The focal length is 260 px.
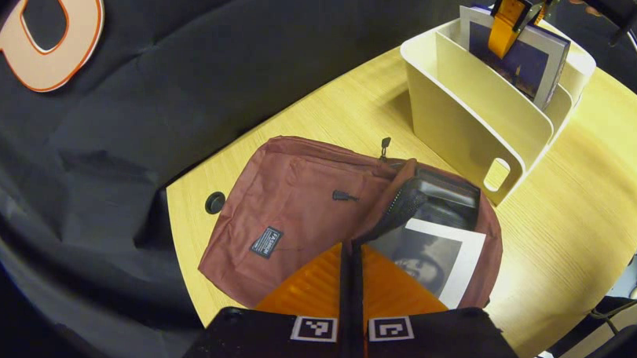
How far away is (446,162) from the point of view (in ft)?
1.28

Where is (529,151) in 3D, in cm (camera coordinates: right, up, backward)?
(30.7, 3.5, -27.2)

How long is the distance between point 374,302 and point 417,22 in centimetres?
66.2

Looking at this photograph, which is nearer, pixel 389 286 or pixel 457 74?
pixel 389 286

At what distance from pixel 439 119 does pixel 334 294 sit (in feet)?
1.03

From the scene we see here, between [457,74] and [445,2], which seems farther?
[445,2]

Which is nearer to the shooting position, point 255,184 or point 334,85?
point 255,184

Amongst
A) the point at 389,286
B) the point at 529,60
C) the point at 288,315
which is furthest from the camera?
the point at 529,60

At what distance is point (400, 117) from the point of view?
0.47 m

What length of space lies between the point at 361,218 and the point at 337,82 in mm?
398

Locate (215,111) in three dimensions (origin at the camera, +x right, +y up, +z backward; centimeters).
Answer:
(-20.3, 14.3, -44.2)

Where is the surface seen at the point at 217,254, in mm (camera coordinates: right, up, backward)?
(-143, -123, -319)

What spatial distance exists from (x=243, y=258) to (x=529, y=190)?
1.493 feet

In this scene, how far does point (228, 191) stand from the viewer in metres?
0.50

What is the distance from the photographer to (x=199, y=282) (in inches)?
16.86

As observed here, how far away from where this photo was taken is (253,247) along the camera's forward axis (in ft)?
1.09

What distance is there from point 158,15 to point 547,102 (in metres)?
0.54

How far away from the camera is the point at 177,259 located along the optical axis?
518 mm

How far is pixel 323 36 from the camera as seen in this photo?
1.323ft

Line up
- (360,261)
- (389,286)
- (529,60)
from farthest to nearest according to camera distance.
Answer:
1. (529,60)
2. (360,261)
3. (389,286)

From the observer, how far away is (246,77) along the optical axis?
0.41 m

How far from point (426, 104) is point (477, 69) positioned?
101mm

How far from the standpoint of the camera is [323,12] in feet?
1.14
